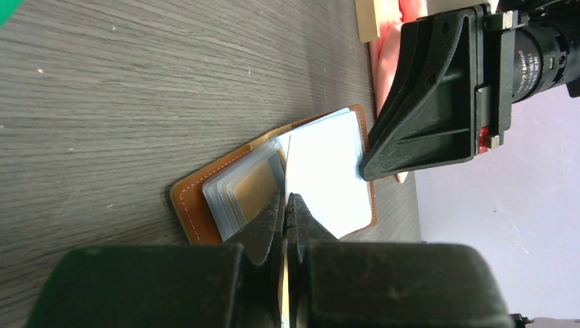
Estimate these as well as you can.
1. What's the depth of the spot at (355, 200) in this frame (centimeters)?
22.2
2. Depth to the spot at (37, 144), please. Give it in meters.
0.091
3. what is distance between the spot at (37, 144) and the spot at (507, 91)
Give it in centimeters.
24.8
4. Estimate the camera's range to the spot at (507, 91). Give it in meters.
0.193
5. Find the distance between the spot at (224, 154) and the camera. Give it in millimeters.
157
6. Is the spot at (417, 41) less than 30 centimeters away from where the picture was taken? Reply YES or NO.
YES
